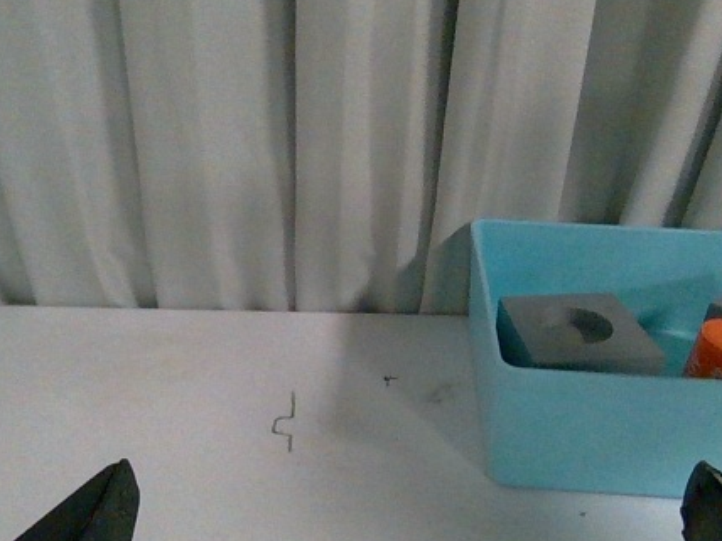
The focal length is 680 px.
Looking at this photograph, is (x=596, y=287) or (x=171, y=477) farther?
(x=596, y=287)

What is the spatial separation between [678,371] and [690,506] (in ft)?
1.775

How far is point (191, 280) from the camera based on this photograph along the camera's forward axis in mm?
639

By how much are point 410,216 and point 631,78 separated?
8.28 inches

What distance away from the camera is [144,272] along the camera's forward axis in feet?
2.116

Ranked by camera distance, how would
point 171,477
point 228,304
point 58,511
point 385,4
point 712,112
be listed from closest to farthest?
point 58,511 → point 171,477 → point 385,4 → point 712,112 → point 228,304

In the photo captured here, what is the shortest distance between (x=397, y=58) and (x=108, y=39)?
0.228 meters

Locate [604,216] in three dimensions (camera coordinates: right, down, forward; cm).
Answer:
(22.3, -4.9, 63.0)

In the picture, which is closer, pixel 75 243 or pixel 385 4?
pixel 385 4

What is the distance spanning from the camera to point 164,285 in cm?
64.1

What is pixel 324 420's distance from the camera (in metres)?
0.516

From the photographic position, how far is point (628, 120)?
58.7 cm

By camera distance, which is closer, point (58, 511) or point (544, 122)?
point (58, 511)

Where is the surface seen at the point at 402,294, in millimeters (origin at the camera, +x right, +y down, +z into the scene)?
(39, 23, 651)

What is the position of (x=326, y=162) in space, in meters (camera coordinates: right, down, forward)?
(-0.029, -0.089, 0.573)

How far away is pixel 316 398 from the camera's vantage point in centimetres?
53.9

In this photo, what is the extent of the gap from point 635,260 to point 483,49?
0.237 m

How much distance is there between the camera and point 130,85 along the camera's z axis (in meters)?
0.543

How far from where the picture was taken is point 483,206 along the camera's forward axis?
0.600 m

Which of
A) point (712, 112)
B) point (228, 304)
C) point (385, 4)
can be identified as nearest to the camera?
point (385, 4)

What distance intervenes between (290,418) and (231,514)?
10.3 centimetres

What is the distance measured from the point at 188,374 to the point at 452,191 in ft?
0.901

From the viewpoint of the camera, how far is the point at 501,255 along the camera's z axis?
61.5 cm
